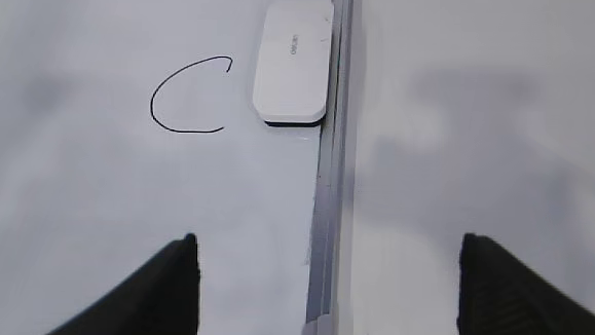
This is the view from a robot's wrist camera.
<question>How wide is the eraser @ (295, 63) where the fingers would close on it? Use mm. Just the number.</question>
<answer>60</answer>
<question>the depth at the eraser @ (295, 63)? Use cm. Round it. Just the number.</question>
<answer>42</answer>
